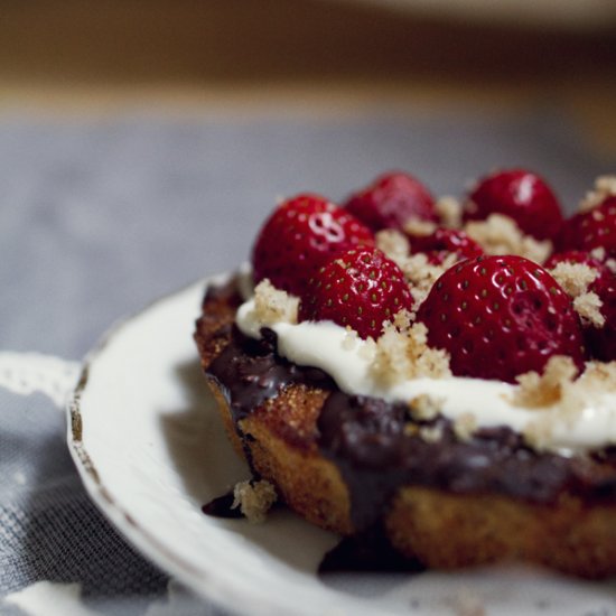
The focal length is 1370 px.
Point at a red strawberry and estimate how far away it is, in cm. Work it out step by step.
Position in the image: (501, 318)
Edge pixels: (420, 306), (580, 330)
Apparent span = sqrt((580 - 420)**2 + (330 - 306)**2) = 162 px
Physical span ~ 2.7 cm
Distance from the camera = focal length * physical span / apparent span = 1370 * 2.7 / 162 = 22.8 cm
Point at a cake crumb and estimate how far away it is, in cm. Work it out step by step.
Position in the image: (506, 239)
Edge pixels: (466, 224), (549, 253)
Apparent span = sqrt((549 - 466)**2 + (253 - 224)**2) = 88 px
Physical span ~ 1.8 cm
Distance from the camera = focal length * physical span / apparent span = 1370 * 1.8 / 88 = 28.0 cm
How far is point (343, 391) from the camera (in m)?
0.23
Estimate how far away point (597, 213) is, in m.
0.27
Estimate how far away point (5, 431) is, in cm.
27.5
